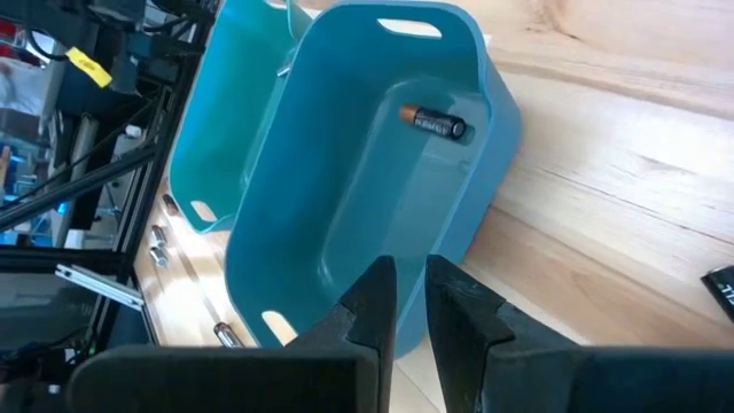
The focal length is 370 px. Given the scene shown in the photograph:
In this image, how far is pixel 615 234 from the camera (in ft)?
0.568

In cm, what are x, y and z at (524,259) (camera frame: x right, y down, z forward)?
(8.2, 2.7, 20.1)

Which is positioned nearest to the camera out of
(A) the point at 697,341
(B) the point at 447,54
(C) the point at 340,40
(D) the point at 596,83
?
(A) the point at 697,341

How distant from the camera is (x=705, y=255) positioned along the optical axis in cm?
15.0

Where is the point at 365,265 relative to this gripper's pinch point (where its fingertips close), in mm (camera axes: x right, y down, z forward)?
(-16, 22, 168)

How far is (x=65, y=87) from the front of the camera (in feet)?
2.771

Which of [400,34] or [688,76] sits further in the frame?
[400,34]

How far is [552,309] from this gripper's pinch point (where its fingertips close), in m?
0.116

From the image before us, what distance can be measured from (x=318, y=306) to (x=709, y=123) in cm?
24.6

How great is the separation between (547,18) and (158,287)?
2.063 ft

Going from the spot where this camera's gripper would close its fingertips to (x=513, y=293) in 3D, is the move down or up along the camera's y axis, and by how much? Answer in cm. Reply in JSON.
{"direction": "down", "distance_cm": 2.6}

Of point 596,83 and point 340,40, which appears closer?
point 596,83

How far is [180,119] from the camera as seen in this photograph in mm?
637

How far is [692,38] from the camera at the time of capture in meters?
0.165

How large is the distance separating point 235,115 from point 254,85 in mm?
37

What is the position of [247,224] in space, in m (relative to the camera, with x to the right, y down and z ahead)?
(-0.091, 0.010, 0.267)

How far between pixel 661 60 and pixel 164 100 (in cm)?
70.6

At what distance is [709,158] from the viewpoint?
0.154 m

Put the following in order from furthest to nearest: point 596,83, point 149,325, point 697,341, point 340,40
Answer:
point 149,325
point 340,40
point 596,83
point 697,341

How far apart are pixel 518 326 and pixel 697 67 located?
0.173 meters

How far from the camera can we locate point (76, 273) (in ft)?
2.034

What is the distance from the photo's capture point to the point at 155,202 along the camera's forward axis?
66.7 centimetres

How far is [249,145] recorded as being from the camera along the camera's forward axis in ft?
1.369

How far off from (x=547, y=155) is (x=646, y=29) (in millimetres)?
72

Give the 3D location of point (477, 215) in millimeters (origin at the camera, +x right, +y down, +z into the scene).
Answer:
(58, 2, 207)

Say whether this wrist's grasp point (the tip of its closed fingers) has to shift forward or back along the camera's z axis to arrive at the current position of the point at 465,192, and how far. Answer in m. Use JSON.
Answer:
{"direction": "forward", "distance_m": 0.068}
